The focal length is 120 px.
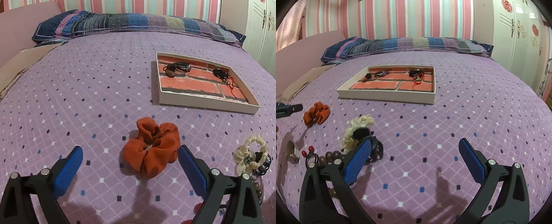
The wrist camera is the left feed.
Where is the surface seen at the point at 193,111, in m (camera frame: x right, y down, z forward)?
(0.126, -0.001, 0.263)

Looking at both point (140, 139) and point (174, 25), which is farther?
point (174, 25)

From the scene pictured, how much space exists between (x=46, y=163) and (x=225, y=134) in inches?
14.03

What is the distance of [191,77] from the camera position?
14.37 inches

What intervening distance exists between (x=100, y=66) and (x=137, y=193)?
1.341ft

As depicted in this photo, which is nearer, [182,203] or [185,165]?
[185,165]

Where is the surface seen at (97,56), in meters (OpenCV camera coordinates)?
(-0.171, -0.239, 0.479)

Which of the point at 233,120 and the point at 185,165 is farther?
the point at 233,120

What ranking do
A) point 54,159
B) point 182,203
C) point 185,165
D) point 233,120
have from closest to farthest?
point 185,165, point 182,203, point 54,159, point 233,120

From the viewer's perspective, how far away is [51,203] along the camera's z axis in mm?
37

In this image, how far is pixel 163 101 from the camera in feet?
0.89

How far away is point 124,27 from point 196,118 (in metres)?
0.95

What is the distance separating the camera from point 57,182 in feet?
0.19

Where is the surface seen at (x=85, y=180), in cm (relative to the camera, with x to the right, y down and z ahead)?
(-7.7, 10.4, 15.5)

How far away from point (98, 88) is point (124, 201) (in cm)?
27.0

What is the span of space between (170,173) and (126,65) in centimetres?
36.1

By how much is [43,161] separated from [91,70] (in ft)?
1.07

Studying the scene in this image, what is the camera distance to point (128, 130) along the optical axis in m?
0.23

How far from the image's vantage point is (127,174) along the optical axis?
6.59 inches

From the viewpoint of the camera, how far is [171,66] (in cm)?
36.9

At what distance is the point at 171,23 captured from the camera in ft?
2.76

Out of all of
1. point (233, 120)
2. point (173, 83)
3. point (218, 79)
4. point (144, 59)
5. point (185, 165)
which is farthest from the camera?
point (144, 59)

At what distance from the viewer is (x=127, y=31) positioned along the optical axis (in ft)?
2.79
